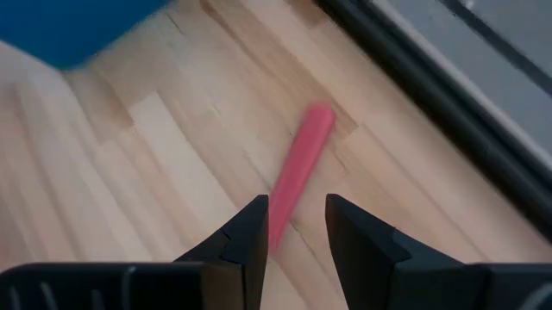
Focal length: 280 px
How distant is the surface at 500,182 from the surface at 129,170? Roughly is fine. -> 9 inches
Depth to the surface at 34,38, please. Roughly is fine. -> 6 inches
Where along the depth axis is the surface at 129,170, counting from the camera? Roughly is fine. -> 7 inches
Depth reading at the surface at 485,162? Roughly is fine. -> 6 inches
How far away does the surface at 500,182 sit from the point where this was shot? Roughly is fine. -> 6 inches
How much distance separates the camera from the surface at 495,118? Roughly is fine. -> 6 inches
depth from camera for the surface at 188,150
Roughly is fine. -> 7 inches
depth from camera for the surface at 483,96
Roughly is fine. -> 7 inches
